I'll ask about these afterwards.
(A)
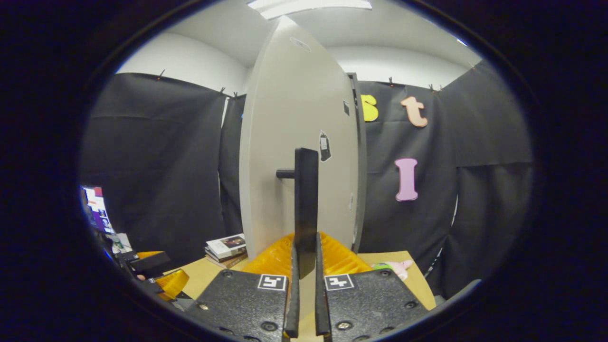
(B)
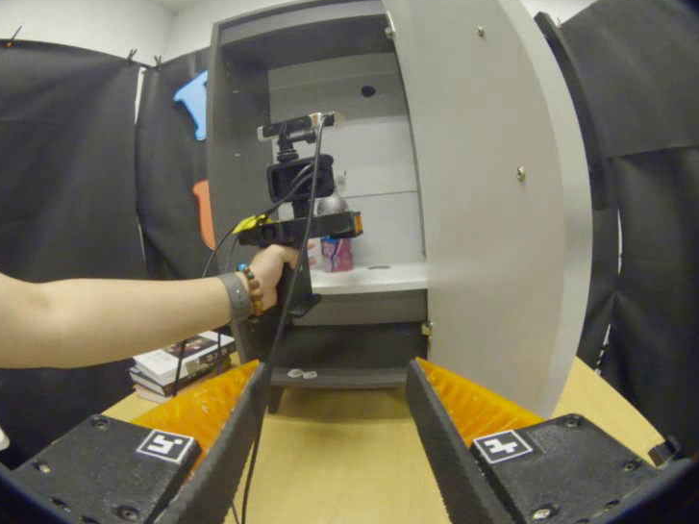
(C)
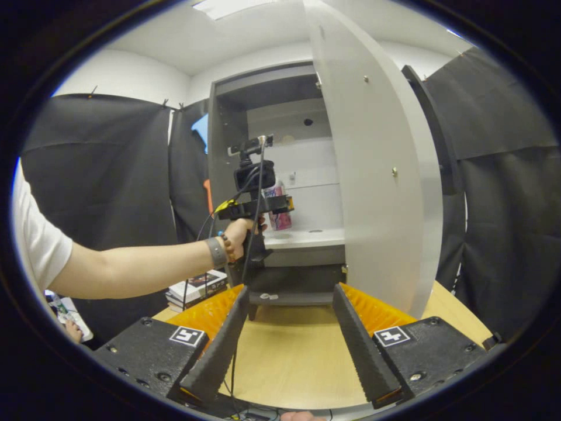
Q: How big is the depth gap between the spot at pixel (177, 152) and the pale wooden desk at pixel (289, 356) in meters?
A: 0.758
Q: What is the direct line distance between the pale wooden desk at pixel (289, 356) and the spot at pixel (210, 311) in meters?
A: 0.436
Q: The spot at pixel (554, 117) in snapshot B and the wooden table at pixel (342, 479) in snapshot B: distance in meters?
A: 0.543
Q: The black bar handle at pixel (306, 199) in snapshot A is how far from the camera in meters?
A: 0.122
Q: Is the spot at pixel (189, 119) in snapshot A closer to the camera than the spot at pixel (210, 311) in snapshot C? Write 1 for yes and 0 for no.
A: 0
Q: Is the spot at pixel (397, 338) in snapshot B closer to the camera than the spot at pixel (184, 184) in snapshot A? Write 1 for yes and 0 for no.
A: 1
